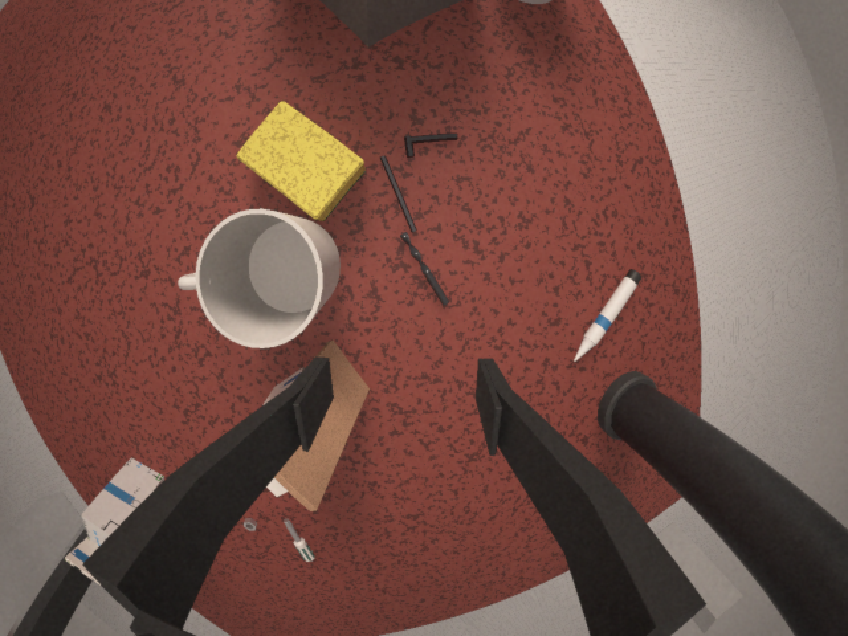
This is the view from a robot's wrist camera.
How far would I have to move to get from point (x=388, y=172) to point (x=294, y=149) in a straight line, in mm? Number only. 85
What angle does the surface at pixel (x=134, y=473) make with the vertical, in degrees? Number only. 0
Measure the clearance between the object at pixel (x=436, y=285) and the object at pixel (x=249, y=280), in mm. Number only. 56
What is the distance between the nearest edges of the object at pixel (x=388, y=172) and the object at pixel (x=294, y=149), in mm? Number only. 16
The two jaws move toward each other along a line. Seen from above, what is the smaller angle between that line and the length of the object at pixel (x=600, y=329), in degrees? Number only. 52
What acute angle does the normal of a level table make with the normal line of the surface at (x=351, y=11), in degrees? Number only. 90
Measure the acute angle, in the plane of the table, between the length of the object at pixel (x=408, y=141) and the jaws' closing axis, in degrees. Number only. 8
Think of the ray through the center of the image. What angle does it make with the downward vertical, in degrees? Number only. 15
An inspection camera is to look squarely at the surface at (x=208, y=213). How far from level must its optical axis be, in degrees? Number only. 90
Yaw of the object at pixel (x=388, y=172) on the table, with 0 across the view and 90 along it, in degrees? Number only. 67
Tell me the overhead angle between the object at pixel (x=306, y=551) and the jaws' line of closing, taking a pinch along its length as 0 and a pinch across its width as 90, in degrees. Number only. 80
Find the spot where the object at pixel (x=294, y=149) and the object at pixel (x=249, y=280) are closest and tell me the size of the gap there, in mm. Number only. 5
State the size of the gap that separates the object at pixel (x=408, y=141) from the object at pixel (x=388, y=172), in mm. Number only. 17
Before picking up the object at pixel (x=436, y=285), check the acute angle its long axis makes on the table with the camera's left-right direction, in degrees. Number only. 58
